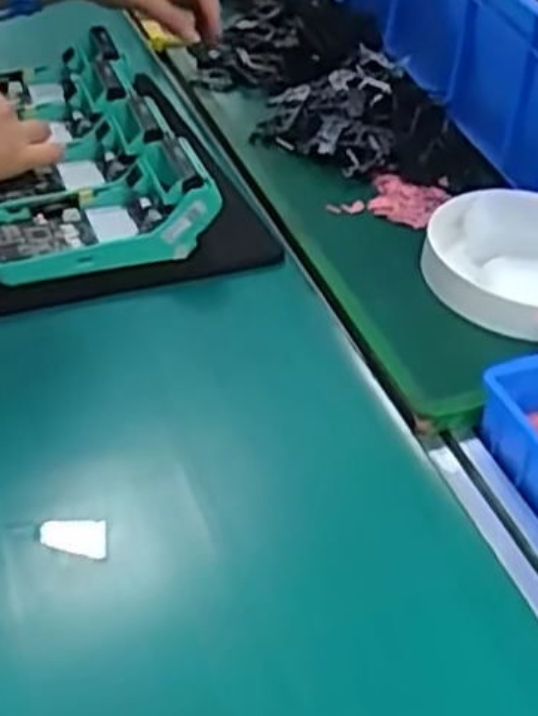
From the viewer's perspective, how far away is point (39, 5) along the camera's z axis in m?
0.846

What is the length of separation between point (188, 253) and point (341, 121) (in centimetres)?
21.2

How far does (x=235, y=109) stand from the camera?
862 mm

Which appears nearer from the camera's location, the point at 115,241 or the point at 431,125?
the point at 115,241

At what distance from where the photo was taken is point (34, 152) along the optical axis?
742 mm

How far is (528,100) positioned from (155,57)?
1.334 feet

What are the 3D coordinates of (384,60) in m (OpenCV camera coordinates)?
(0.112, -0.289, 0.909)

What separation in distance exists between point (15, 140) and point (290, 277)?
0.233m

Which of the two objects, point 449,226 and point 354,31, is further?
point 354,31

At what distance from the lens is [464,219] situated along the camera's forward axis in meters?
0.724

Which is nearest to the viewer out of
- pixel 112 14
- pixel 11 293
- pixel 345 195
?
pixel 11 293

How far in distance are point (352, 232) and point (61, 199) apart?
0.733ft

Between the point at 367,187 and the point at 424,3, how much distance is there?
0.210 meters

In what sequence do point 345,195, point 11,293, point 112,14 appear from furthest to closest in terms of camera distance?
point 112,14, point 345,195, point 11,293

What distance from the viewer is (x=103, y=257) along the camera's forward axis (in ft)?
2.247

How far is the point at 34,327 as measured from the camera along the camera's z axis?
0.676 meters

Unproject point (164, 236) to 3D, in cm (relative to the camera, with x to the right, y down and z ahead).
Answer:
(-7.5, -8.8, 68.6)

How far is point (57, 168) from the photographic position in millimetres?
758

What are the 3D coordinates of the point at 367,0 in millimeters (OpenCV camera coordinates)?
(100, -363, 952)

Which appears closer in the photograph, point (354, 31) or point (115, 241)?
point (115, 241)

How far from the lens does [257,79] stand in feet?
3.015

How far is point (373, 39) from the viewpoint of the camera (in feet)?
3.018

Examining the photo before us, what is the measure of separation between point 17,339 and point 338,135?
1.065 ft
